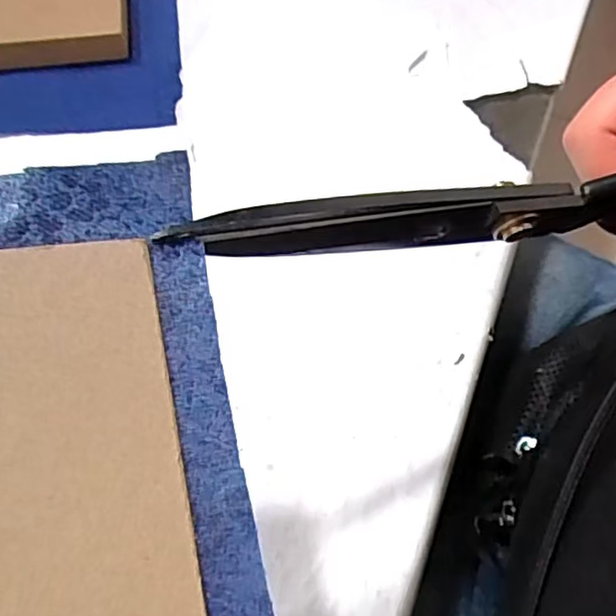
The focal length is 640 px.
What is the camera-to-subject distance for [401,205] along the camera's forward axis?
0.606 ft

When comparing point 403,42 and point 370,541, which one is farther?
point 403,42

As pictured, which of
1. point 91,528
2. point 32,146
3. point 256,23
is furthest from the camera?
point 256,23

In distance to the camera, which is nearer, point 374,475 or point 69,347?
point 69,347

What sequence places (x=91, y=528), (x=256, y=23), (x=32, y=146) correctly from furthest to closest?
(x=256, y=23), (x=32, y=146), (x=91, y=528)

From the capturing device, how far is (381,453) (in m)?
0.303

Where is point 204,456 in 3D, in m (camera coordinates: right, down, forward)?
(-0.025, 0.035, 0.154)

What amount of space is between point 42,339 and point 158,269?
3.2 cm

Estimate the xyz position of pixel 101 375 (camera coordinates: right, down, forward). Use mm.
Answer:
(-48, 16, 150)

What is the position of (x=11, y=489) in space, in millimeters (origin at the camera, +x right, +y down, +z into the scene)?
(-64, 39, 138)

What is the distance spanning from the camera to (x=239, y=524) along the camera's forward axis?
0.498ft

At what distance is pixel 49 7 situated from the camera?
38.8 centimetres

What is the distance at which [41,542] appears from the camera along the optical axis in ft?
0.452

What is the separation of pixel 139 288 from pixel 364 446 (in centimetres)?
17.6

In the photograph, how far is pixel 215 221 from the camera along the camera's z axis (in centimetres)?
16.5

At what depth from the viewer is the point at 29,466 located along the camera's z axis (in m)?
0.140

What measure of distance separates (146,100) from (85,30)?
0.185 ft

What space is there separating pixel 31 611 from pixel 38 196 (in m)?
0.092

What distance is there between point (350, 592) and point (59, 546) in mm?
171

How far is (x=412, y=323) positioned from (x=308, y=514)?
10.7 centimetres

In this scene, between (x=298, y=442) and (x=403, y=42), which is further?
(x=403, y=42)

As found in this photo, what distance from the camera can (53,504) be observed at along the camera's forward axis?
0.460 ft

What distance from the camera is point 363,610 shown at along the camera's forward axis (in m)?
0.274
